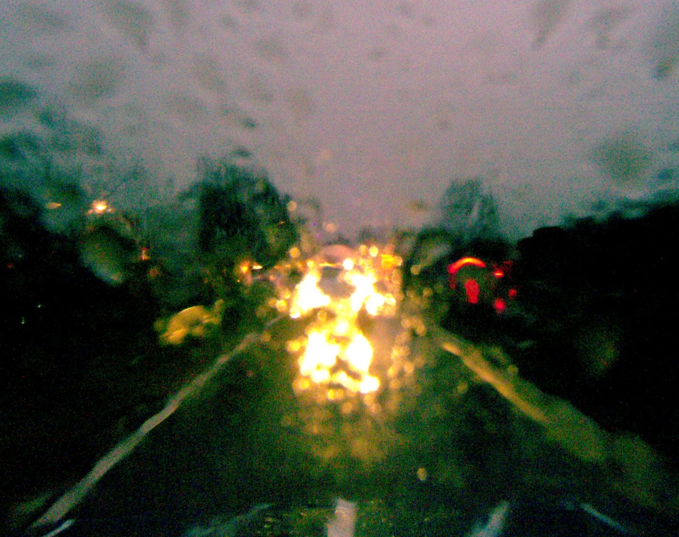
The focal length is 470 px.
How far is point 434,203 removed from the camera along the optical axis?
11.1 meters

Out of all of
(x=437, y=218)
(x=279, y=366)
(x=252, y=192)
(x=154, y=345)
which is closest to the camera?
(x=154, y=345)

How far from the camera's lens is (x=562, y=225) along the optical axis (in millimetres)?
24781

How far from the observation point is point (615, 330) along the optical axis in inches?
734

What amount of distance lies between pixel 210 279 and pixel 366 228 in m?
45.3

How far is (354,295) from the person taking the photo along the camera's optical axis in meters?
12.0

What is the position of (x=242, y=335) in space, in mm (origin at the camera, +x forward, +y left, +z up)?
(11562, 2384, -1646)

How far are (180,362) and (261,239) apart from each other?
13.8 metres

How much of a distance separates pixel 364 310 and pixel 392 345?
11.3ft

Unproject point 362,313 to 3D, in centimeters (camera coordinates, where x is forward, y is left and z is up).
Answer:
(1270, -62, -122)

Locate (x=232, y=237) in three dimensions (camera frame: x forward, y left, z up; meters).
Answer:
(23.98, 5.44, 1.57)

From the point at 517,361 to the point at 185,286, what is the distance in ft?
23.7

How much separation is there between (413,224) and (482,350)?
65.0 ft

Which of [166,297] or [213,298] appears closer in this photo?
[166,297]

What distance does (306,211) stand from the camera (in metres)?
36.0

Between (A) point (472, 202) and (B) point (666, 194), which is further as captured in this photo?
(B) point (666, 194)

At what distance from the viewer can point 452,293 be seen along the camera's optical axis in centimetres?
1092

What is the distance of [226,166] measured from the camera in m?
23.9

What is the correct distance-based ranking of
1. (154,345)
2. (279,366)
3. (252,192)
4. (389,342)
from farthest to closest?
(252,192) → (389,342) → (279,366) → (154,345)

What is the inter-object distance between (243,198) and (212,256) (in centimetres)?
689

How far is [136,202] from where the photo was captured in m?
15.8

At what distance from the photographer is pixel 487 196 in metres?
10.5

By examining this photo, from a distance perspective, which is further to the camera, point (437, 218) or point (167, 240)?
point (437, 218)
